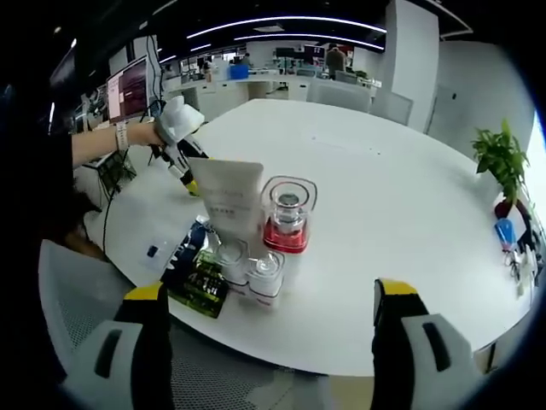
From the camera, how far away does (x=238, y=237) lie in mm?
152

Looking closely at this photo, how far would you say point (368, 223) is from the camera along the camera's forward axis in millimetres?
301

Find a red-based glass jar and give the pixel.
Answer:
[288, 213]

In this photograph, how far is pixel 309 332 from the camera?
7.11 inches

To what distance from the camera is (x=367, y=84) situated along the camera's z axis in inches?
113.76

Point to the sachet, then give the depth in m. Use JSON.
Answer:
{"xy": [194, 269], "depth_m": 0.244}

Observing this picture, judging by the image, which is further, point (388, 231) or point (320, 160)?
point (320, 160)

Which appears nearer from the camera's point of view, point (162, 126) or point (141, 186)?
point (162, 126)

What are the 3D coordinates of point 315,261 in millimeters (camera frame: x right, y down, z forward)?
(66, 86, 256)

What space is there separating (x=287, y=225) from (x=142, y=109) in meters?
0.614

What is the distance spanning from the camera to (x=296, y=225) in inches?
5.18

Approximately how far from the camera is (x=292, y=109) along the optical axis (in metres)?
0.819

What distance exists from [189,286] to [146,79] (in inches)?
23.28

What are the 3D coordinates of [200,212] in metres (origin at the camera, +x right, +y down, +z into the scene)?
(-0.138, 0.015, 0.334)

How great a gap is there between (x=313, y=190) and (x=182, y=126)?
0.916 ft

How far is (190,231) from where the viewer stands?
0.298 metres

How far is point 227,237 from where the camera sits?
6.16 inches

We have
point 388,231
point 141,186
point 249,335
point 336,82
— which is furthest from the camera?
point 336,82

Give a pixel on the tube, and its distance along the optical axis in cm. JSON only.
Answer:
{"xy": [229, 198], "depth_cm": 13.1}

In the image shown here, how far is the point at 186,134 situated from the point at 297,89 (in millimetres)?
2211
